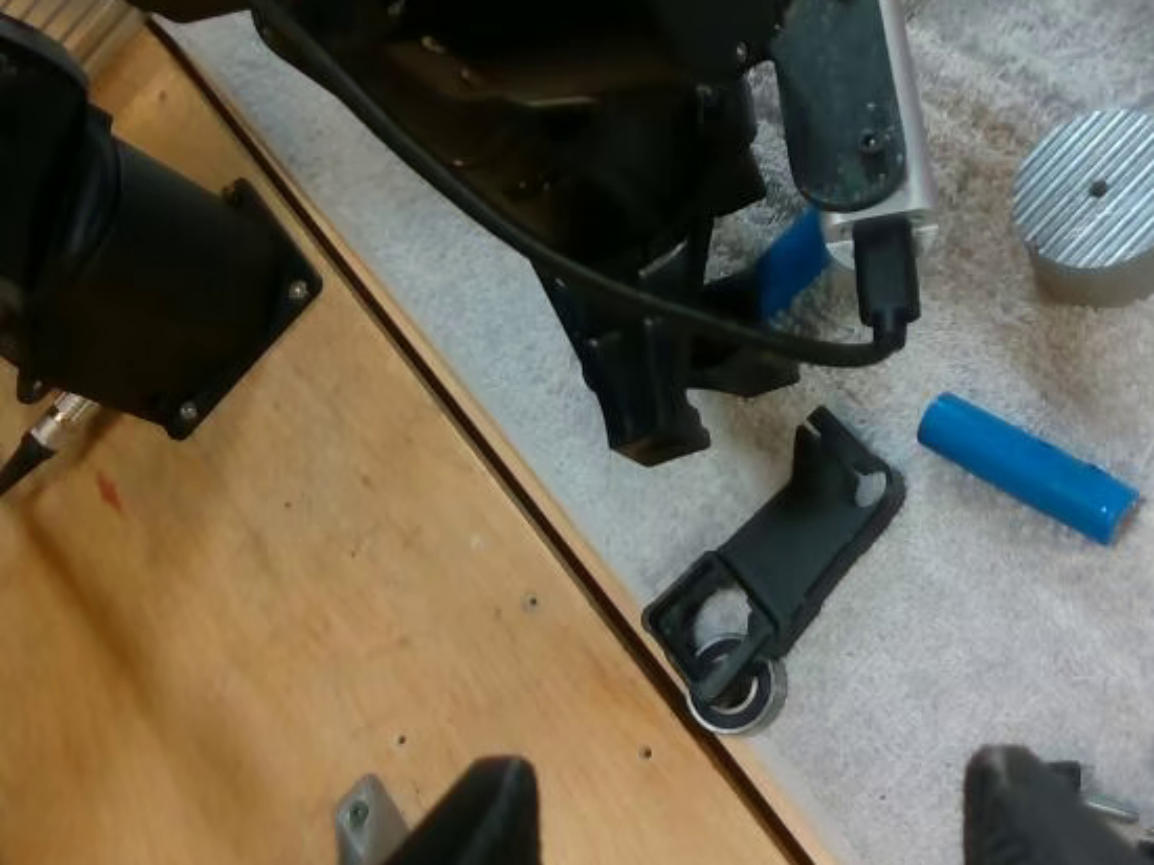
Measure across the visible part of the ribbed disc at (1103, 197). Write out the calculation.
True size ≈ 5.6 cm
Endpoints: (1095, 111), (1113, 305)
Size in pixels = √((1113 - 1095)² + (305 - 111)²) = 195 px
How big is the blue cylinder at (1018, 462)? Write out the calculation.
True size ≈ 6.4 cm
Endpoints: (927, 414), (1123, 518)
Size in pixels = √((1123 - 927)² + (518 - 414)²) = 222 px
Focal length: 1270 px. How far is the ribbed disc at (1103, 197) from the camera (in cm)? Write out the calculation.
Distance from the camera = focal length × true size / size in pixels = 1270 × 5.6 / 195 = 36.5 cm
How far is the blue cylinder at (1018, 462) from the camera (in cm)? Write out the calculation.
Distance from the camera = focal length × true size / size in pixels = 1270 × 6.4 / 222 = 36.6 cm
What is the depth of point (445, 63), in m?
0.231
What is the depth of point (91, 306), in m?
0.474
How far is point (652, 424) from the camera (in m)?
0.313
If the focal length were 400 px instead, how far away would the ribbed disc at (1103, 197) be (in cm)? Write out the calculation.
Distance from the camera = focal length × true size / size in pixels = 400 × 5.6 / 195 = 11.5 cm
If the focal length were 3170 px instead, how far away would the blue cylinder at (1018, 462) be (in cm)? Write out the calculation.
Distance from the camera = focal length × true size / size in pixels = 3170 × 6.4 / 222 = 91.4 cm
